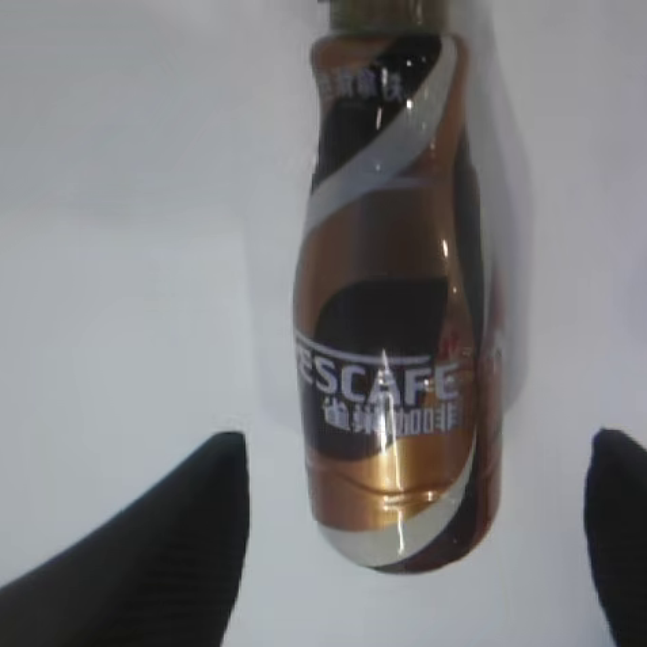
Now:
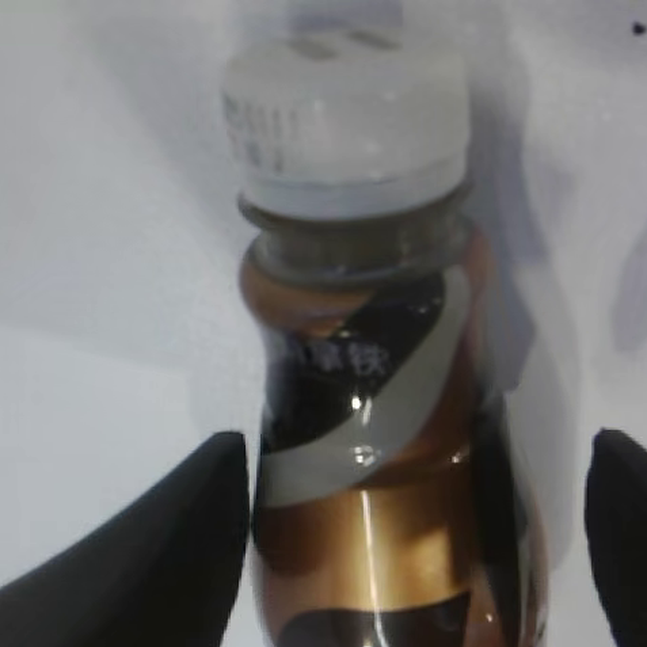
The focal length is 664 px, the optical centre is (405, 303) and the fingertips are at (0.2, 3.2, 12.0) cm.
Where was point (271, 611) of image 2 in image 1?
[313, 301]
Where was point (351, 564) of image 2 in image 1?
[373, 246]
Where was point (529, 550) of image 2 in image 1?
[491, 275]
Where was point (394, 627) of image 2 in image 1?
[397, 295]
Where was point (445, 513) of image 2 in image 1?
[436, 213]
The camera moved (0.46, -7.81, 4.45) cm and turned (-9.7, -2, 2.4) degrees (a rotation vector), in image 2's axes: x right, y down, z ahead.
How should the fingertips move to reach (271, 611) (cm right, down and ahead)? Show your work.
Same point in image 1: (313, 301)
Lens distortion: small
With the camera's turn undone = (313, 301) rotated by (9.7, 2, -2.4) degrees = (333, 191)
Disparity in y = 191 - 611 = -420 px
Pixels from centre = 191 - 303 = -112 px
Depth = (focal length * move down - pixels from centre * move ahead) / disparity = (664 * (-7.81) - (-112) * 4.45) / (-420) = (-5185.84 - (-498.4)) / (-420) = -4687.44 / (-420) = 11.2 cm
Right of the camera = (x - centre x) * depth / focal length = (271 - 405) * 11.2 / 664 = -2.3 cm
Down from the camera = (y - centre y) * depth / focal length = (611 - 303) * 11.2 / 664 = 5.2 cm
Offset = (right, down, depth) - fingertips = (-2.3, 5.2, 11.2) - (0.2, 3.2, 12.0) = (-2.5, 2.0, -0.8) cm
Would the fingertips close on that exact spot? maybe
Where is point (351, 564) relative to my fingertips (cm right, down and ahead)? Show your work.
Same point in image 1: (373, 246)
Lens distortion: small
With the camera's turn undone = (373, 246) rotated by (9.7, 2, -2.4) degrees = (391, 131)
Disparity in y = 131 - 564 = -433 px
Pixels from centre = 131 - 303 = -172 px
Depth = (focal length * move down - pixels from centre * move ahead) / disparity = (664 * (-7.81) - (-172) * 4.45) / (-433) = (-5185.84 - (-765.4)) / (-433) = -4420.44 / (-433) = 10.2 cm
Right of the camera = (x - centre x) * depth / focal length = (351 - 405) * 10.2 / 664 = -0.8 cm
Down from the camera = (y - centre y) * depth / focal length = (564 - 303) * 10.2 / 664 = 4.0 cm
Offset = (right, down, depth) - fingertips = (-0.8, 4.0, 10.2) - (0.2, 3.2, 12.0) = (-1.0, 0.8, -1.8) cm
Would the fingertips close on that exact spot? yes
